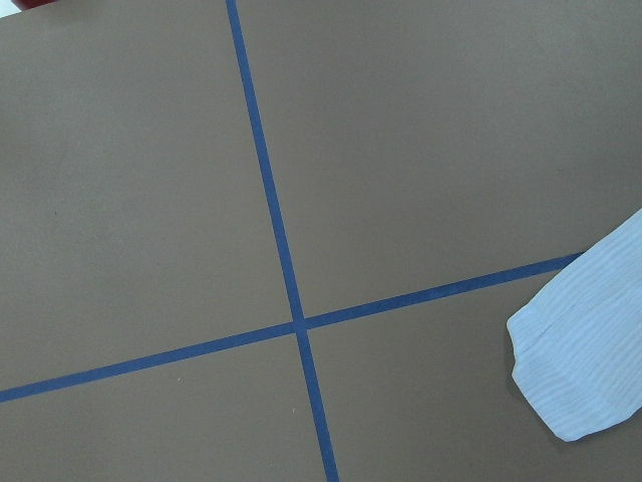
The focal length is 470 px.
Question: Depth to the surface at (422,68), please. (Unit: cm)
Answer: 44.4

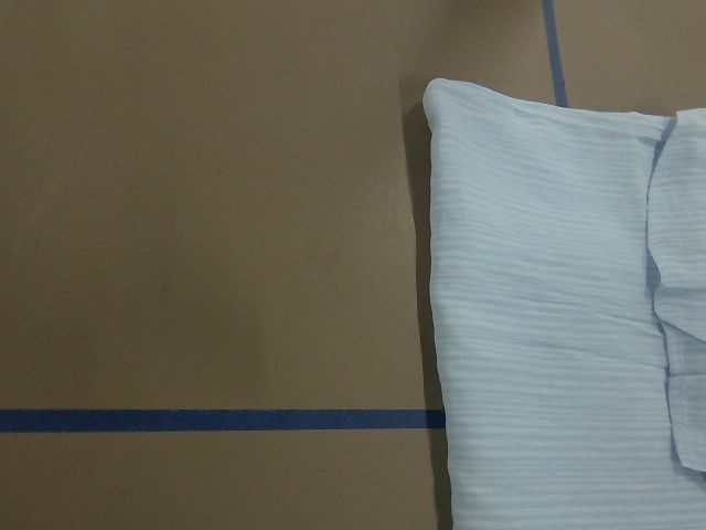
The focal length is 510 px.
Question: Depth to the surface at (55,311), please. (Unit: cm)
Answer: 24.2

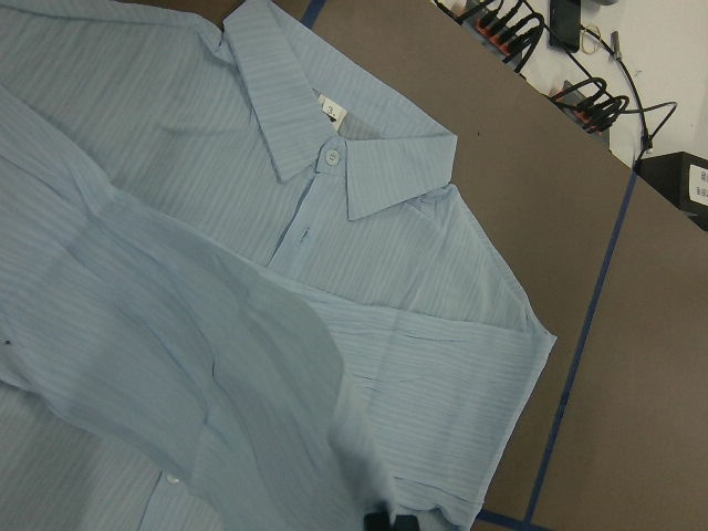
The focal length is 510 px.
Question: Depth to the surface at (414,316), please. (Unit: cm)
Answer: 44.2

